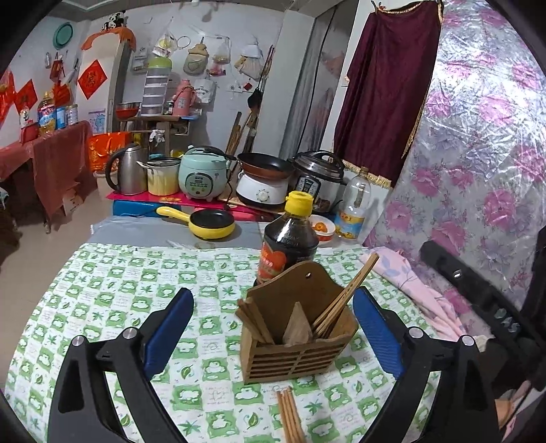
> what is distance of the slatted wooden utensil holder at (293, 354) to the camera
about 0.239 m
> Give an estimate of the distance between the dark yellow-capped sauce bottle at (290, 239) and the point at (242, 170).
about 0.692 m
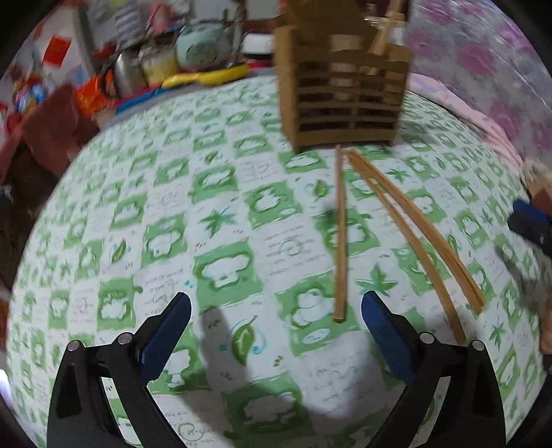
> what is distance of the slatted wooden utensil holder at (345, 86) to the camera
about 0.165 m
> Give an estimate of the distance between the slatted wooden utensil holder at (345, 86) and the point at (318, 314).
about 0.205 m
